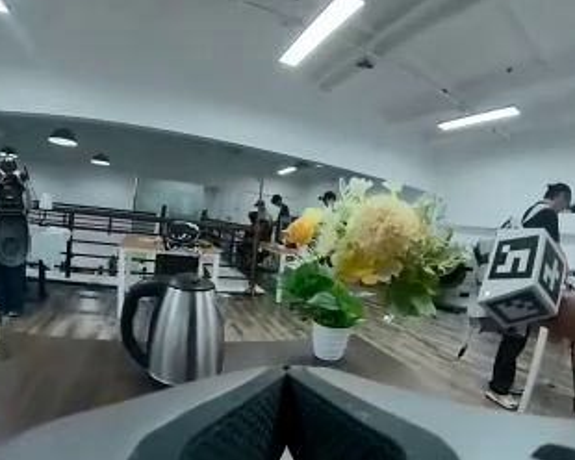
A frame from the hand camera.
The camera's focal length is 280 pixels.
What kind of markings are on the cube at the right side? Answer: Black and white square marker patterns
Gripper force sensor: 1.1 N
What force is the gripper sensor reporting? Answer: 1.1 N
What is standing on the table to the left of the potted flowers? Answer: A metal kettle is standing on the table to the left of the flowers.
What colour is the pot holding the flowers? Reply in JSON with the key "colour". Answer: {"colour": "white"}
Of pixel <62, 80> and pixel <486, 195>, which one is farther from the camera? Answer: pixel <486, 195>
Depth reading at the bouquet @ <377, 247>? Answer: 0.28 m
